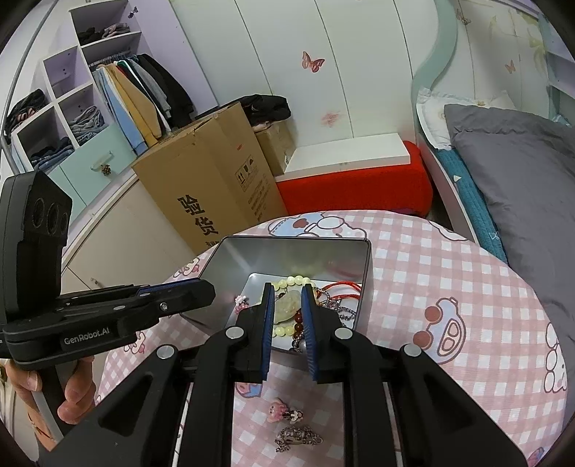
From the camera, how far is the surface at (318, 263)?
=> That's 20.1 cm.
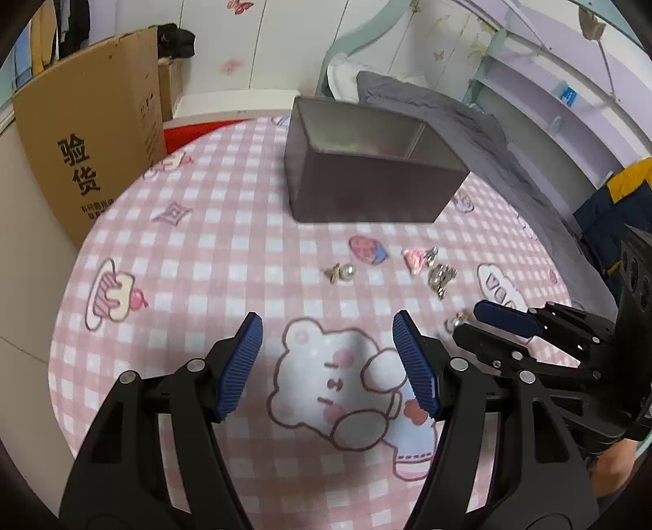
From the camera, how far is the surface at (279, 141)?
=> That's 25.2 cm.
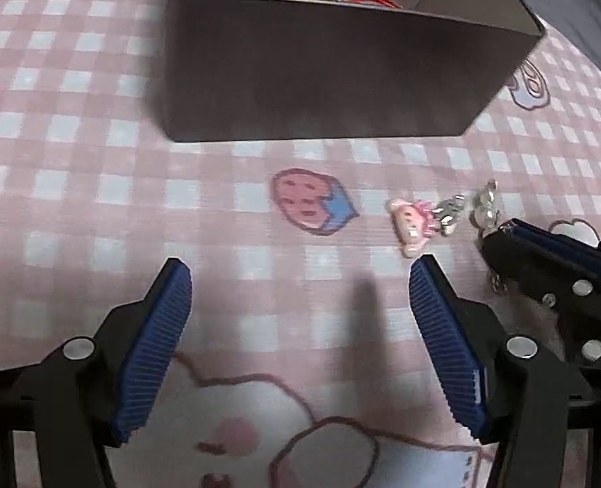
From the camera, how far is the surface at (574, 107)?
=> That's 23.3 cm.
